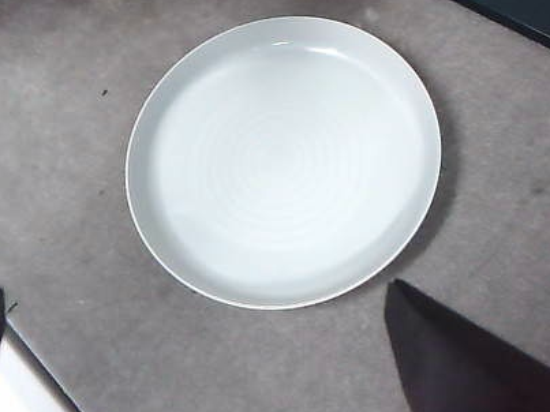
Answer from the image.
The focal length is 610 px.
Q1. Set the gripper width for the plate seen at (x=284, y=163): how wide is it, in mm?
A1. 185

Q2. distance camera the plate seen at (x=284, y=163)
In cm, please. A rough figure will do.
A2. 37

